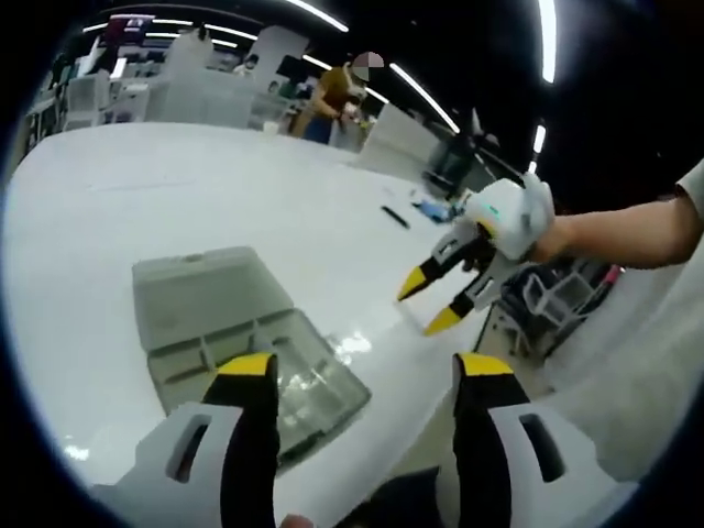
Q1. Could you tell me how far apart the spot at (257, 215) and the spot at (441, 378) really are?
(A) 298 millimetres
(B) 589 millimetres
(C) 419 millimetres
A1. C

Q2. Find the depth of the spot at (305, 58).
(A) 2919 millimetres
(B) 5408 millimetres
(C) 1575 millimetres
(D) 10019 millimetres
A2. A

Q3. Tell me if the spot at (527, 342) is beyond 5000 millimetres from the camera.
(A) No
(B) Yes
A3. A

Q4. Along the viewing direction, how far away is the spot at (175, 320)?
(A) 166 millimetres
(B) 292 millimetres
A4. A

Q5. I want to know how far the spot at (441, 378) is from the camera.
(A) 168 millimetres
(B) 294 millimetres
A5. B

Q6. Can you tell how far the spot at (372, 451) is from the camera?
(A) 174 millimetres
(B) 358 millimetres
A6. A

